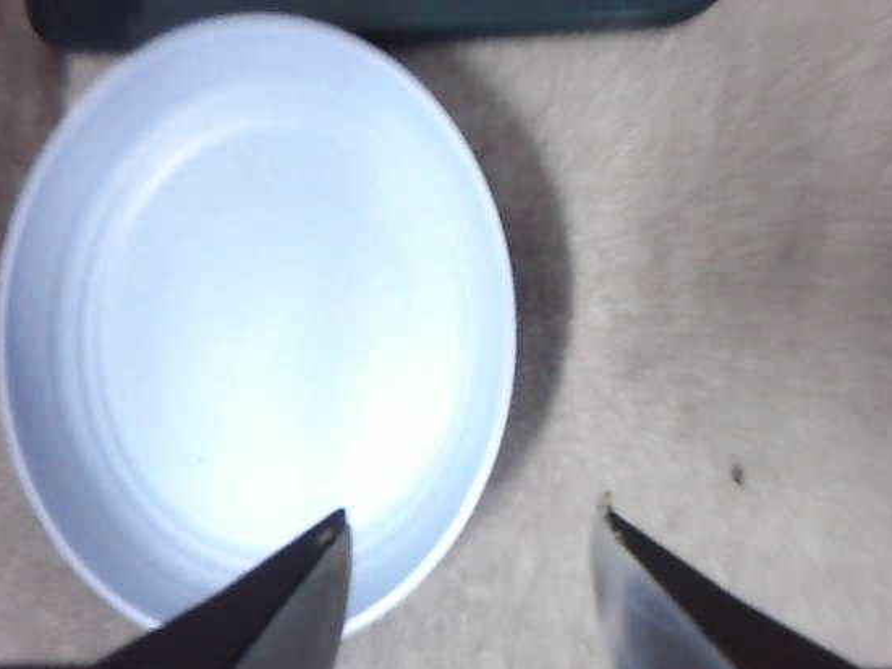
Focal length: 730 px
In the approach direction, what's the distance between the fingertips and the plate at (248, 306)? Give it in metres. about 0.153 metres
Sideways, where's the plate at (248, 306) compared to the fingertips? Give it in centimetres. left 8.2 centimetres
